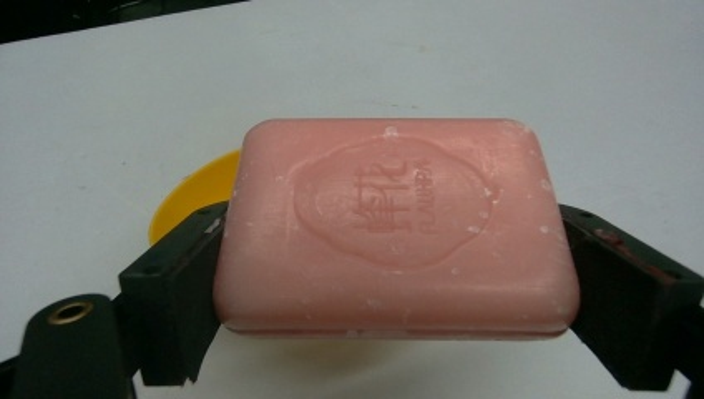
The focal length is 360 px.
<question>What would you say the width of the pink soap bar @ (394, 240) is? Use inches.</question>
<answer>1.9 inches</answer>
<question>longest dimension the pink soap bar @ (394, 240)
Use inches.</question>
<answer>2.9 inches</answer>
<question>Which object has the greater depth, the pink soap bar @ (394, 240) or the yellow dish @ (203, 188)?</question>
<answer>the yellow dish</answer>
